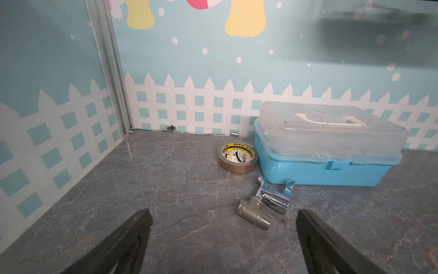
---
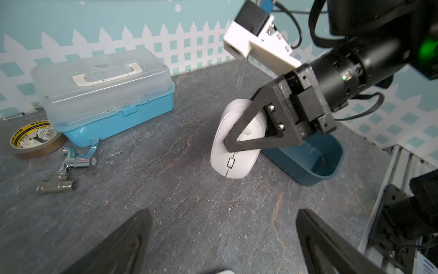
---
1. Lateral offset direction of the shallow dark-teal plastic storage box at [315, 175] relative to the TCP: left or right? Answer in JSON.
{"result": "right"}
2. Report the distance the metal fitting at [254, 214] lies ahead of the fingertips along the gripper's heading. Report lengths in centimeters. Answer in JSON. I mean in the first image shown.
{"result_cm": 9.7}
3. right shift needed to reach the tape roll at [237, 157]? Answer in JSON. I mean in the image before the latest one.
{"result": true}
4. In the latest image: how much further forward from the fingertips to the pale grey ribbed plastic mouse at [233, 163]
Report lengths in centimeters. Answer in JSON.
{"result_cm": 9.4}
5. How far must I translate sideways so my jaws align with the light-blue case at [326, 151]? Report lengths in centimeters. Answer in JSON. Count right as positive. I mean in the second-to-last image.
{"right_cm": 19.4}
